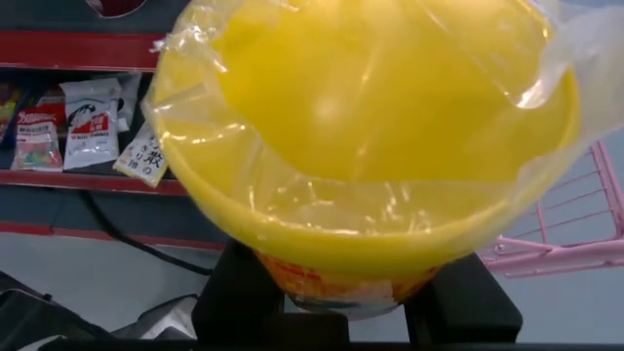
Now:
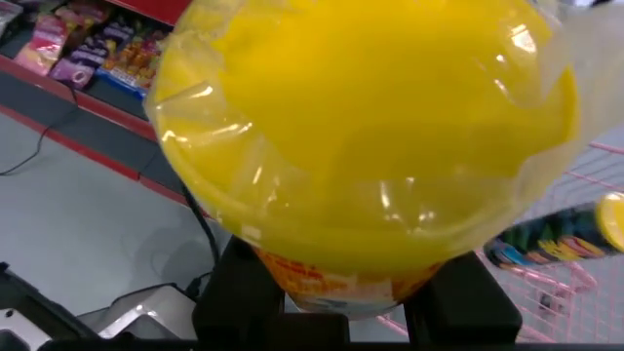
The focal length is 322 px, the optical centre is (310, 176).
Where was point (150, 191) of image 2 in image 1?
[73, 239]
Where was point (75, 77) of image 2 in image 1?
out of view
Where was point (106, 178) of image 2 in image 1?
[25, 244]
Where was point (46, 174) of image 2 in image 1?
out of view
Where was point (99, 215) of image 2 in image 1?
[28, 281]
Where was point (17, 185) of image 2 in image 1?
out of view
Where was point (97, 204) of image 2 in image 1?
[22, 271]
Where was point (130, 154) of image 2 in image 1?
[37, 212]
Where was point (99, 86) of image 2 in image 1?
out of view
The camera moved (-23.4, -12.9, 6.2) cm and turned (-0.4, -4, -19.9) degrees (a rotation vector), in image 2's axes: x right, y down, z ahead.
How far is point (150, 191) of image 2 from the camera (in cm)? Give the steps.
Match in image 1: (73, 239)
Lens distortion: small
With the camera's turn undone = (73, 239) rotated by (0.4, 4, 19.9) degrees = (99, 157)
Parallax in x = 99 - 150 = -51 px
Pixels from centre = 99 - 310 = -211 px
Depth = (focal length · move right - pixels from centre · move ahead) / parallax = (322 · (-23.4) - (-211) · 6.2) / (-51) = (-7534.8 - (-1308.2)) / (-51) = -6226.6 / (-51) = 122.1 cm
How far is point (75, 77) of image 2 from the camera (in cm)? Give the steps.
Match in image 1: out of view, so can't triangulate
Depth by eye ≈ 79.7 cm
